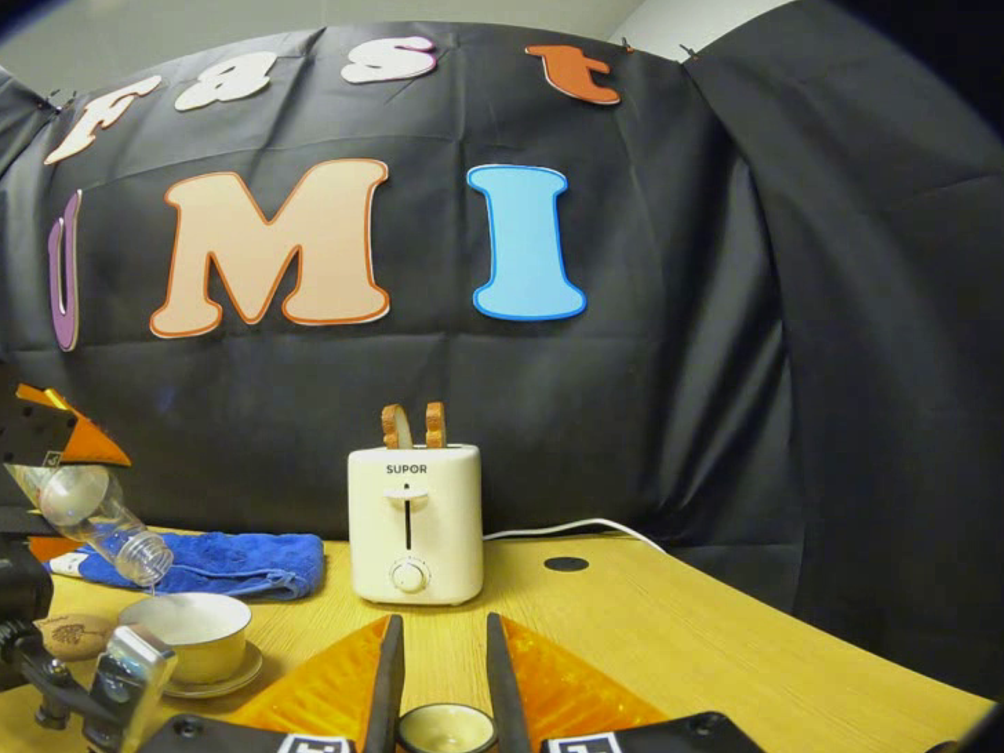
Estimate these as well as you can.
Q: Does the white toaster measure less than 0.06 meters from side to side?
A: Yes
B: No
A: B
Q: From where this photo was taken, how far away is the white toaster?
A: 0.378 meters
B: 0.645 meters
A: A
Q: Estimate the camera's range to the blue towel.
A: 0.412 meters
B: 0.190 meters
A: A
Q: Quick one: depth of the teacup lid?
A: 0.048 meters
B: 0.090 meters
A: B
